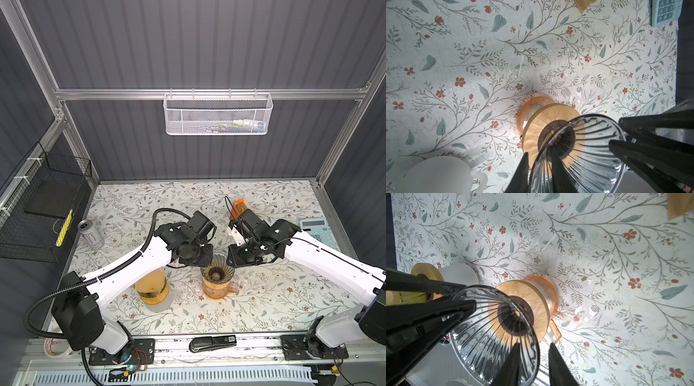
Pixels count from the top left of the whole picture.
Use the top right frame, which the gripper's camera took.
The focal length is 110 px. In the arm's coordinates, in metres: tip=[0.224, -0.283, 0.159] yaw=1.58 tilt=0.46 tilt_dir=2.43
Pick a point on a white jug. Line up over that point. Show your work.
White jug: pixel (435, 174)
Going straight down, the gripper lands at: (527, 134)
Error right in the image ≈ -0.130 m
Error up in the image ≈ -0.065 m
Image right, in the arm's axes = (cos(yaw), sin(yaw)) = (cos(1.58), sin(1.58)) = (-0.009, 1.000)
Image up, in the arm's axes = (-sin(yaw), cos(yaw)) = (-1.000, -0.009)
Move = error right × image right + error up × image up = -0.130 × (-0.009, 1.000) + (-0.065) × (-1.000, -0.009) = (0.066, -0.129) m
New position = tip + move = (0.224, -0.283) + (0.066, -0.129) = (0.290, -0.412) m
Length of the move = √(0.066² + (-0.129)²) = 0.145 m
Lined up to begin with (within 0.02 m)? 0.145 ≥ 0.02, so no
